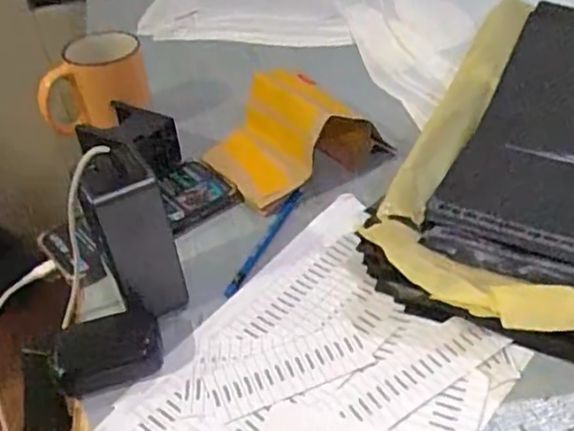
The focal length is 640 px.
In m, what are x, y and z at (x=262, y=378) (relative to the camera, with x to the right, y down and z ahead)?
(-0.017, 0.116, 0.458)

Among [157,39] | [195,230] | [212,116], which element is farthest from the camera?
[157,39]

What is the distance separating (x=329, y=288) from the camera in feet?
1.71

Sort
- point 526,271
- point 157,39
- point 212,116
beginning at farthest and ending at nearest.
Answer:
point 157,39, point 212,116, point 526,271

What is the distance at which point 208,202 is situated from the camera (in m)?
0.61

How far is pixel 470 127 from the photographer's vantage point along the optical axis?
2.008 ft

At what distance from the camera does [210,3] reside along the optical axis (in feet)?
3.36

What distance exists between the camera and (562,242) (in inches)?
19.30

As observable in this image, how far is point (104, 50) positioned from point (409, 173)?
35.9 centimetres

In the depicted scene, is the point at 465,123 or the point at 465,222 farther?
the point at 465,123

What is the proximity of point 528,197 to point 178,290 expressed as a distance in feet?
1.03

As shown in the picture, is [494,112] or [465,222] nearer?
[465,222]

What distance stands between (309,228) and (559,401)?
24.9 centimetres

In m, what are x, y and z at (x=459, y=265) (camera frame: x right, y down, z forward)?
(0.132, 0.039, 0.483)

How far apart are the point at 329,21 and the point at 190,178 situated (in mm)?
391

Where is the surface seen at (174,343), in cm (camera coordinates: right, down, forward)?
(-8.5, 9.8, 49.2)

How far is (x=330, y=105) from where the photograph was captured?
617 millimetres

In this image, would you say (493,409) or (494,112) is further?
(494,112)

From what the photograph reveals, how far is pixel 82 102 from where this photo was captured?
69.4 centimetres

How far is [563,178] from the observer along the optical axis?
1.862 ft

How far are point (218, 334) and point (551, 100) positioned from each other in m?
0.42

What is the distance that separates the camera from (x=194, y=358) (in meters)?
0.48

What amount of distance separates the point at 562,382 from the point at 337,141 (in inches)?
12.11
